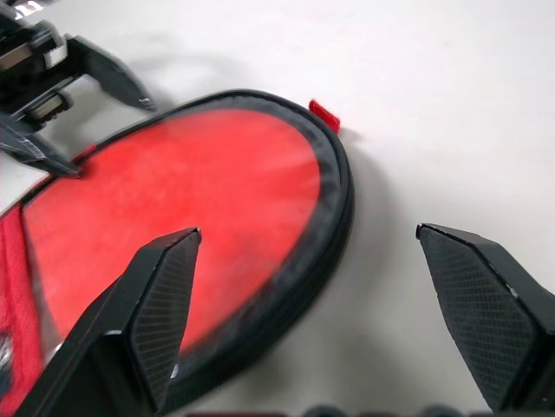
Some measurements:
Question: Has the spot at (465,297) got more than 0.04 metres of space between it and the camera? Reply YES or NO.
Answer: YES

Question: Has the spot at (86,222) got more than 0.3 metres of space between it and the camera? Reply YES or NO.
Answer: NO

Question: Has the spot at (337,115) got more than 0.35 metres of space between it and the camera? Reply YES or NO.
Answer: NO

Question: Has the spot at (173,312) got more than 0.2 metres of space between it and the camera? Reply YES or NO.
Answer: NO

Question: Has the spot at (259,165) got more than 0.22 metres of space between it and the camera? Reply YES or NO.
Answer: NO

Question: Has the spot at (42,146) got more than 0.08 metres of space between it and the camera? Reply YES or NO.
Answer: YES

